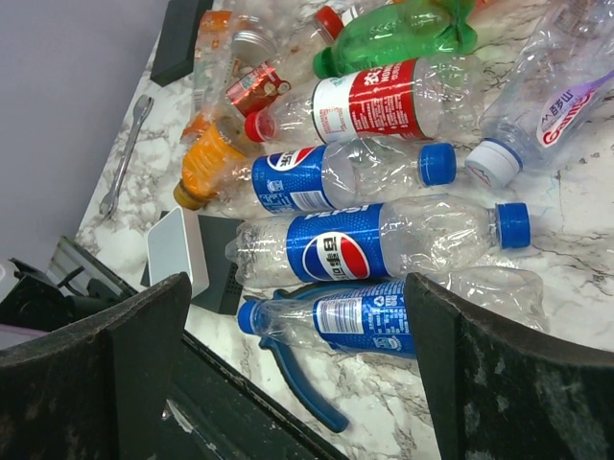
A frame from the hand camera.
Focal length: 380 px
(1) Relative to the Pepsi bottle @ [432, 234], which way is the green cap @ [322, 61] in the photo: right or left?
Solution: Left
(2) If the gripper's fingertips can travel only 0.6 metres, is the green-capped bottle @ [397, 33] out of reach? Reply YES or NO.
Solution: NO
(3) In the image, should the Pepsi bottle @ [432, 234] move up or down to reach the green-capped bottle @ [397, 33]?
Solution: Up
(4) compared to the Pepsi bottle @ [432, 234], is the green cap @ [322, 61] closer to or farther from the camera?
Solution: Farther
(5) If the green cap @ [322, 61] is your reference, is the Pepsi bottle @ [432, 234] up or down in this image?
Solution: Down
